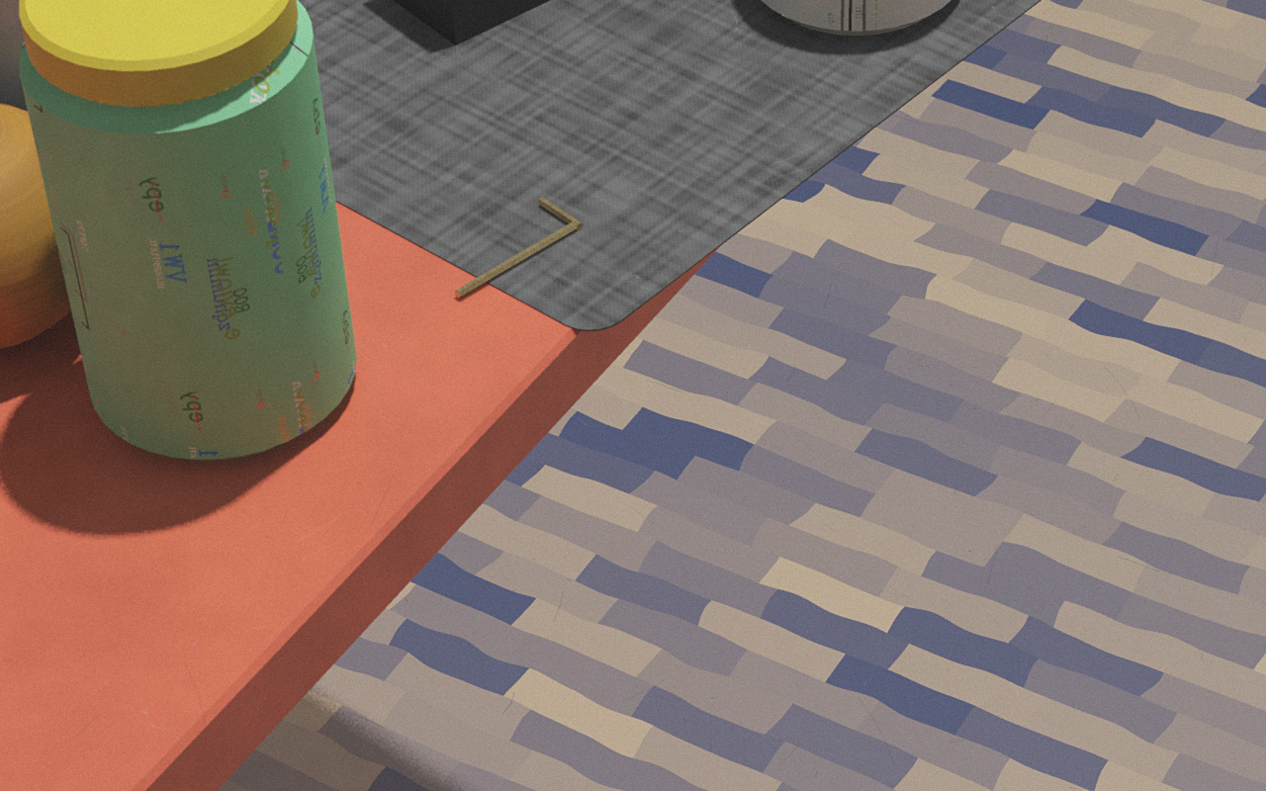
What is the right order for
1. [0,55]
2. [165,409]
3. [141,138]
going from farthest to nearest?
[0,55], [165,409], [141,138]

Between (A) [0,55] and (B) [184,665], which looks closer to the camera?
(B) [184,665]

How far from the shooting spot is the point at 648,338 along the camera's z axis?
6.851 feet

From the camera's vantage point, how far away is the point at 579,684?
1.84 metres

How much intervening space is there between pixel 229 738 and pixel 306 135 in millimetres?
167

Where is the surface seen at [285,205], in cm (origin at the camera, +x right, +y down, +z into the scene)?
(-9.6, -5.3, 80.5)

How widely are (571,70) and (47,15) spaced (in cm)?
25.7

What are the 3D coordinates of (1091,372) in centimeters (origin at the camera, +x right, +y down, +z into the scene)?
(32.2, -1.6, 204.1)

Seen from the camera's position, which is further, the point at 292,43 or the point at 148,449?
the point at 148,449

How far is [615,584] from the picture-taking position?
1903 mm

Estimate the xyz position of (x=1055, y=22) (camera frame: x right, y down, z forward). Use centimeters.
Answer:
(34.4, -30.4, 236.5)

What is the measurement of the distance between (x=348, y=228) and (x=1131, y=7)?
5.070ft

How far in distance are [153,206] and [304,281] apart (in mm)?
56

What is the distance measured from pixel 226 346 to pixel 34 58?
98 mm

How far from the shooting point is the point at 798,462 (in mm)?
1984

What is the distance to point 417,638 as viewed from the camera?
1874 mm

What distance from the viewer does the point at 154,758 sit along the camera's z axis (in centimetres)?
77.0

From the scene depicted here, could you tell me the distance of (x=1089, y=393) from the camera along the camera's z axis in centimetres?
202.5

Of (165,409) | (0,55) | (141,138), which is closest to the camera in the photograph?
(141,138)

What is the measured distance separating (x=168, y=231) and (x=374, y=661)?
42.89 inches

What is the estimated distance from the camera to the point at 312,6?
1.03m

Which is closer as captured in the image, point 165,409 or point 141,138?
point 141,138

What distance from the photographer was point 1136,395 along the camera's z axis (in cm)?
202.2
